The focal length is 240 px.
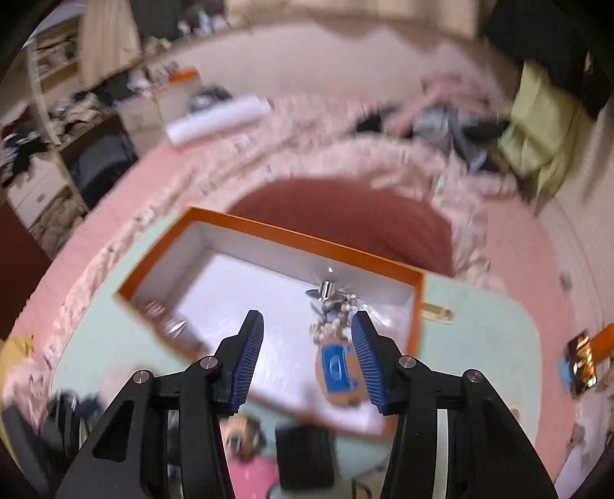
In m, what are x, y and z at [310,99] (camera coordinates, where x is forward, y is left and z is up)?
(0.936, -0.023, 0.743)

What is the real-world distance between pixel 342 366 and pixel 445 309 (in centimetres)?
14.1

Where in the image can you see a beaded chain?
(334,307)

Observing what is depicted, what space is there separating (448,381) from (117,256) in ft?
2.198

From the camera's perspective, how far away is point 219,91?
1095 millimetres

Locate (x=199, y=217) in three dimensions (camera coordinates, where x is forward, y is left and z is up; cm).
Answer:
(23.5, 11.4, 4.4)

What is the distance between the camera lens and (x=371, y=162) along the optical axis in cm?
46.9

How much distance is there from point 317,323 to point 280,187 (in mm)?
210

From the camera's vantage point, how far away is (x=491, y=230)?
519 millimetres

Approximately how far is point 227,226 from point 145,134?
1402mm

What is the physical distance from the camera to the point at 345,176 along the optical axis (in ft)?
1.553

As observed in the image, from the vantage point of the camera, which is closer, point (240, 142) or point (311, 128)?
point (240, 142)

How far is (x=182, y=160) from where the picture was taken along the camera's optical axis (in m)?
0.828

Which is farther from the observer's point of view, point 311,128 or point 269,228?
point 311,128

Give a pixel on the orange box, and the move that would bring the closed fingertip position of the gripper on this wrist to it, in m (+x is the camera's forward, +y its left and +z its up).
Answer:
[307, 238], offset (0.074, -0.001, 0.053)

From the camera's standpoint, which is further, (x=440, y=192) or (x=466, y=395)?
(x=440, y=192)

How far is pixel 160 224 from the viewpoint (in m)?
0.317

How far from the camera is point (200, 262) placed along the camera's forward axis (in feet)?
0.851

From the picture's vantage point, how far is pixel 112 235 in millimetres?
559
